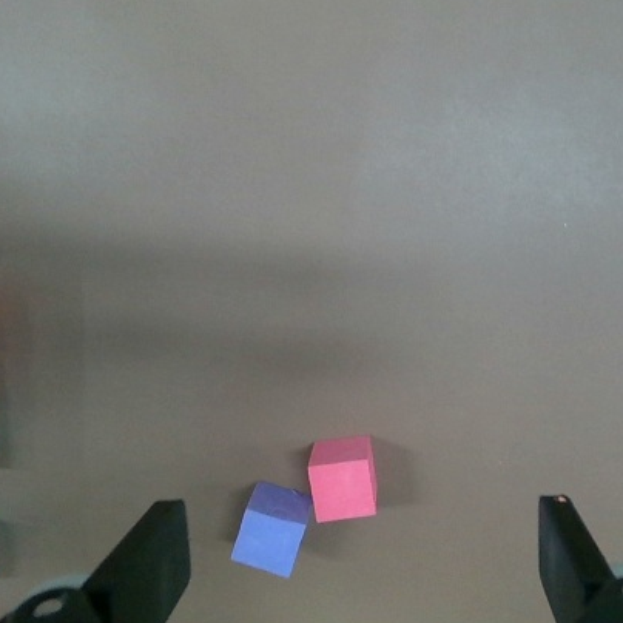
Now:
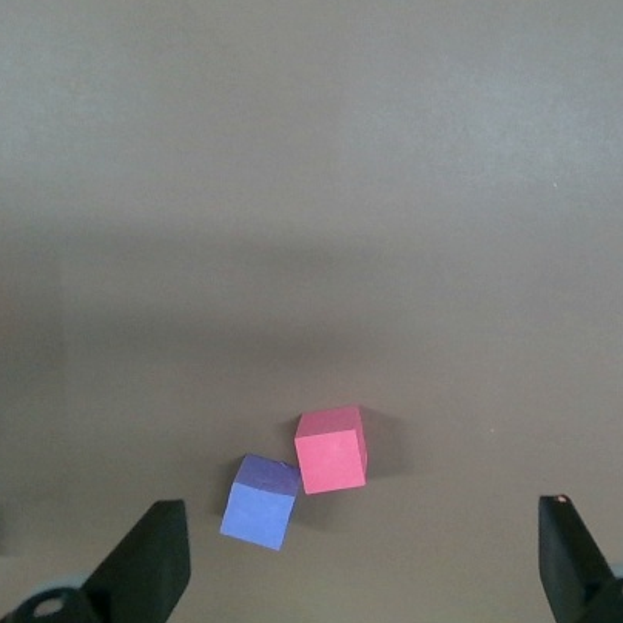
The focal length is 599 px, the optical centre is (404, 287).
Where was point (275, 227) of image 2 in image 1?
[293, 259]
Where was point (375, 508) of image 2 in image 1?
[383, 536]
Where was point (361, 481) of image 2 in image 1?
[372, 511]
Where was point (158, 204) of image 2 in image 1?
[181, 235]
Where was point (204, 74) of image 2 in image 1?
[230, 112]
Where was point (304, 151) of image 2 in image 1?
[324, 188]
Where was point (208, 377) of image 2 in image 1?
[224, 404]
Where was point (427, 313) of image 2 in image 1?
[440, 346]
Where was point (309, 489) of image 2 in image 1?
[320, 518]
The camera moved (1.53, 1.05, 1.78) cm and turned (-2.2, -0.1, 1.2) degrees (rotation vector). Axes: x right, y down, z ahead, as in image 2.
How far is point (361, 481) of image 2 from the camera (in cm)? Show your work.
In image 1: (372, 511)
Lens distortion: small
Corrected for the turn = (372, 511) rotated by (2.2, 0.1, -1.2) degrees = (378, 486)
Parallax in x = 378 - 361 = 17 px
Pixels from centre = 378 - 404 = -26 px
Depth = (focal length * move right - pixels from centre * move ahead) / parallax = (599 * 1.53 - (-26) * 1.78) / 17 = (916.47 - (-46.28)) / 17 = 962.75 / 17 = 56.6 cm
